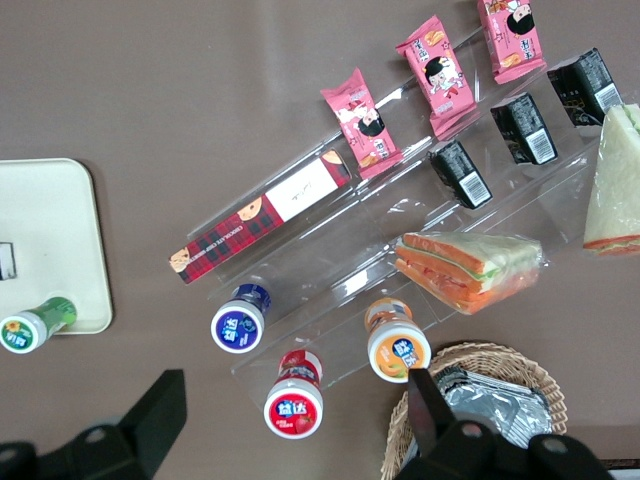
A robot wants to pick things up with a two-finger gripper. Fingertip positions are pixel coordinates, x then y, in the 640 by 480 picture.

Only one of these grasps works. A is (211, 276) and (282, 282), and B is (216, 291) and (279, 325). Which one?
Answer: B

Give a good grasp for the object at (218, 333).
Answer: [[214, 301], [272, 335]]

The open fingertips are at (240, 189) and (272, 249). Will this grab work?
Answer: Yes

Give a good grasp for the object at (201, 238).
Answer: [[247, 195], [276, 237]]

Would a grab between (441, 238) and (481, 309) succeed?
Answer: No

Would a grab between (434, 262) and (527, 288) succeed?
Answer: No

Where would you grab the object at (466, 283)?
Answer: [[473, 325], [505, 232]]

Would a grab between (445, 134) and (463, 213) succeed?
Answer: No

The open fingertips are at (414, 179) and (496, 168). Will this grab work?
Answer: Yes

